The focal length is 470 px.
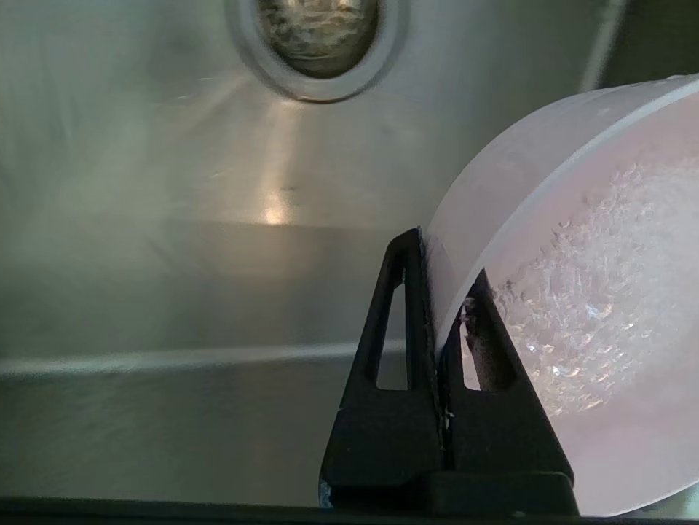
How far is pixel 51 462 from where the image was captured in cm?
30.4

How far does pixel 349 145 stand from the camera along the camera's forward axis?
1.198ft

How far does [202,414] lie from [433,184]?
0.259m

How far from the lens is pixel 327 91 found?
34.0 cm

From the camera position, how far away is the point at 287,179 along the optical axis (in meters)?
0.360

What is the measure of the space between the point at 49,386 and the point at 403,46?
0.349m

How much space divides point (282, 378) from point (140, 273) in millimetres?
134

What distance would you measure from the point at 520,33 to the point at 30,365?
0.442m

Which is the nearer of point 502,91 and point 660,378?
point 660,378

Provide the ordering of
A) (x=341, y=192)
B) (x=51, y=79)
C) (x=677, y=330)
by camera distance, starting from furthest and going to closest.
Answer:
(x=341, y=192), (x=51, y=79), (x=677, y=330)

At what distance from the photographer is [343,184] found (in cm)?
37.7

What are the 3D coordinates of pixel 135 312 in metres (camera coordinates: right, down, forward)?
(-0.158, 0.037, 0.359)

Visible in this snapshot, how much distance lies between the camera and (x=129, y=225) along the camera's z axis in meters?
0.336

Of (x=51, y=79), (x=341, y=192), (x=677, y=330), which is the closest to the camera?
(x=677, y=330)

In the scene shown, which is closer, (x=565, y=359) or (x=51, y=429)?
(x=565, y=359)

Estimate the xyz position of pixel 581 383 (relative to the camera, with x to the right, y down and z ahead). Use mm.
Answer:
(95, 50, 187)

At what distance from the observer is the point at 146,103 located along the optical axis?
0.308 m

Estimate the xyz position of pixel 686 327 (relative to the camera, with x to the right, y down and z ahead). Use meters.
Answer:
(0.133, 0.025, 0.177)

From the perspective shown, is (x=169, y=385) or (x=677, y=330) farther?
(x=169, y=385)

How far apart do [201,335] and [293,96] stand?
0.639ft

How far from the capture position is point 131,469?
1.020 ft

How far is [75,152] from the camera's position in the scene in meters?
0.306

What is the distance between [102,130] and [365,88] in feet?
0.582
